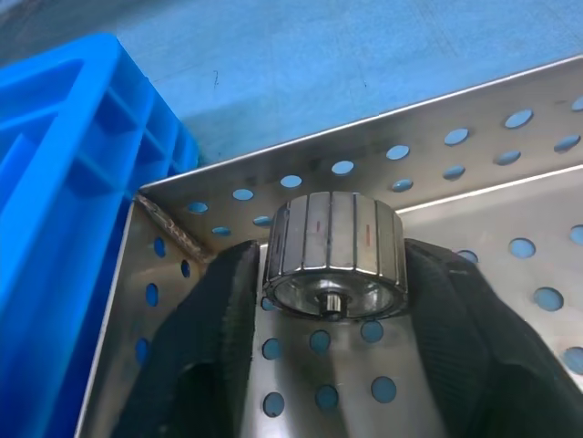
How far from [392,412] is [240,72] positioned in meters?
0.181

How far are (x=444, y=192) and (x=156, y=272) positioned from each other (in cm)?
9.0

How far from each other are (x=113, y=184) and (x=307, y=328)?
0.070m

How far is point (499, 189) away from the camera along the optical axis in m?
0.114

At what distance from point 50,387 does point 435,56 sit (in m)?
0.177

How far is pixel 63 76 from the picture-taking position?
12.7 centimetres

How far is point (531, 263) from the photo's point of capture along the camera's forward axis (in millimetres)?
100

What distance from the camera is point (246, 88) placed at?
0.190 metres

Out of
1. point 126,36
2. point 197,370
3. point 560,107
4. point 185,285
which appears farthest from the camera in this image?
point 126,36

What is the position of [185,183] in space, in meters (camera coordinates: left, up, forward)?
(0.030, 0.011, 0.100)

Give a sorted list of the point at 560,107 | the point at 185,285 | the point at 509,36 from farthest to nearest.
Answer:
the point at 509,36, the point at 185,285, the point at 560,107

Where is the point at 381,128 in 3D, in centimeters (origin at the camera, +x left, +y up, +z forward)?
(-2.2, 2.4, 8.9)

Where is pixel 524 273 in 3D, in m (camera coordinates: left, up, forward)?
(-0.064, -0.014, 0.099)

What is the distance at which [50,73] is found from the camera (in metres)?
0.126

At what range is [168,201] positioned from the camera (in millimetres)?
105

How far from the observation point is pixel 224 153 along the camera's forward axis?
0.164m

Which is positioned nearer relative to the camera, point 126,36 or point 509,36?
point 509,36

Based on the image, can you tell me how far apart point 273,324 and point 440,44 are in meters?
0.143

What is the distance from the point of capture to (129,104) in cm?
11.7

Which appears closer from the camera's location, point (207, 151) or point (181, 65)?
point (207, 151)

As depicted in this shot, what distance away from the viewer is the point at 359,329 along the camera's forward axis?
10.4 cm

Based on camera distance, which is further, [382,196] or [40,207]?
[382,196]

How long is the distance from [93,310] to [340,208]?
6.6 cm
